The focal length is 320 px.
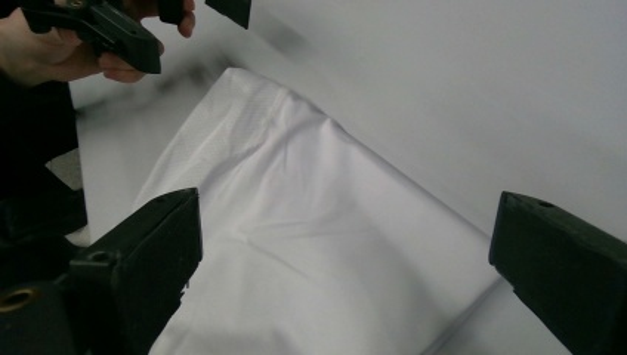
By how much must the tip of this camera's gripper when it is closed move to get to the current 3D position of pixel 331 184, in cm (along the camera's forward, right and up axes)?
(8.4, 0.3, 0.2)

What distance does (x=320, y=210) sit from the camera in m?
0.191

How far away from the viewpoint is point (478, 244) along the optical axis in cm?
15.1

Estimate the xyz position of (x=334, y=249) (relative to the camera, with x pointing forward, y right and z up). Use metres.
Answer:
(0.176, 0.012, -0.039)

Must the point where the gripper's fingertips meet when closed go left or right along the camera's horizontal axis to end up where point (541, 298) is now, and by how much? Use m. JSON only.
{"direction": "right", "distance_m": 0.045}

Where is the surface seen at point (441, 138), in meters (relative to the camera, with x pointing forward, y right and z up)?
(0.186, 0.074, 0.023)

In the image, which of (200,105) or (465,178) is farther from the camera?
(200,105)

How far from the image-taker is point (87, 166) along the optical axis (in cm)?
30.5

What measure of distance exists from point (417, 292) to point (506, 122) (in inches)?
4.15

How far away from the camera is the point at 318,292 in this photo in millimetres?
167

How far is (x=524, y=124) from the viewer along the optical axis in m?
0.172

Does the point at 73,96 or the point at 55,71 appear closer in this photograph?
the point at 55,71

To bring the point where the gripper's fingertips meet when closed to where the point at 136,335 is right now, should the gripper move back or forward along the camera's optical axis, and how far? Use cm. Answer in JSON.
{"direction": "back", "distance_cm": 5.0}

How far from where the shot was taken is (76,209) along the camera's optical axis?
19.48 inches

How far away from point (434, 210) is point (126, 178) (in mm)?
249

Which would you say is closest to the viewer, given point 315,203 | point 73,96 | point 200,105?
point 315,203

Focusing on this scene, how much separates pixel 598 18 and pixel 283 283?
0.237m

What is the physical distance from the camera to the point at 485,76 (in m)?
0.195

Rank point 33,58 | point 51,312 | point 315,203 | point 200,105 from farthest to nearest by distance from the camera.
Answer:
point 33,58 > point 200,105 > point 315,203 > point 51,312

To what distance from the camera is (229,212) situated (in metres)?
0.214

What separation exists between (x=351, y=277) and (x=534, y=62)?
164 mm

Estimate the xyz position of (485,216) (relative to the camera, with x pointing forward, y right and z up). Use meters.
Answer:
(0.156, 0.084, -0.019)

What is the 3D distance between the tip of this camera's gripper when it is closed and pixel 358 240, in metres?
0.069

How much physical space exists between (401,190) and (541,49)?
121mm

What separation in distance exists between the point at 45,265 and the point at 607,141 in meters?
0.485

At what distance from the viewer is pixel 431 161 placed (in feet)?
0.593
